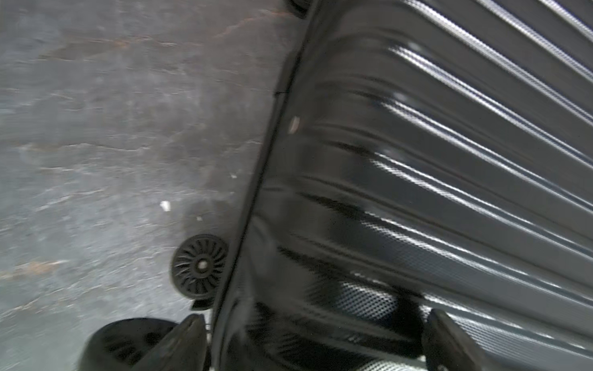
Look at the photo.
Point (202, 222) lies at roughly 28.7 centimeters from the camera.
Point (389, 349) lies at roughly 9.8 centimeters from the camera.
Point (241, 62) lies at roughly 30.5 centimeters from the camera.
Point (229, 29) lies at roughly 30.4 centimeters from the camera.
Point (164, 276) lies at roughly 27.8 centimeters from the camera.
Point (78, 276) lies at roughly 26.3 centimeters from the camera.
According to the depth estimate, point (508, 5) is 11.6 centimeters from the camera.
